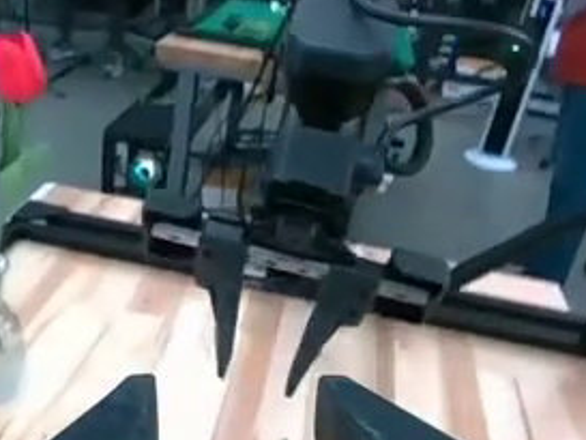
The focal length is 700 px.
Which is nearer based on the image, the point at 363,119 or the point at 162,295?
the point at 363,119

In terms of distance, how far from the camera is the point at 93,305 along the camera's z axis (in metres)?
0.768

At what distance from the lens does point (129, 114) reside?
259.0cm

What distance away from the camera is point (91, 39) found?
4824 millimetres

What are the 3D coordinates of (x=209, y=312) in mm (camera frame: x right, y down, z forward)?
(-99, 108, 806)

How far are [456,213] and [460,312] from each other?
2790 millimetres

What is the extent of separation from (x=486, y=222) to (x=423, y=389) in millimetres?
2954

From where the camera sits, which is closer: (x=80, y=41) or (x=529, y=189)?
(x=529, y=189)

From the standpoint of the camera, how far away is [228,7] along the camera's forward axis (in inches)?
106.62

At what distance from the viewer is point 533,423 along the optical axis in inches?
28.81

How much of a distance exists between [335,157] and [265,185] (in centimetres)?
4.4

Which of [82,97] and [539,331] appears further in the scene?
[82,97]

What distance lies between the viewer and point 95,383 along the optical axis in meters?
0.647

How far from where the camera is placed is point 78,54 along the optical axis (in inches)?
189.37

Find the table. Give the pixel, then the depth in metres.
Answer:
[511, 380], 0.797 metres

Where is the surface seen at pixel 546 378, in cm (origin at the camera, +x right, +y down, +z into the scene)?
(27.7, 17.9, 81.6)

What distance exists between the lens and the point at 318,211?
1.370 feet

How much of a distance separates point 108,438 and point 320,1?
0.379 metres
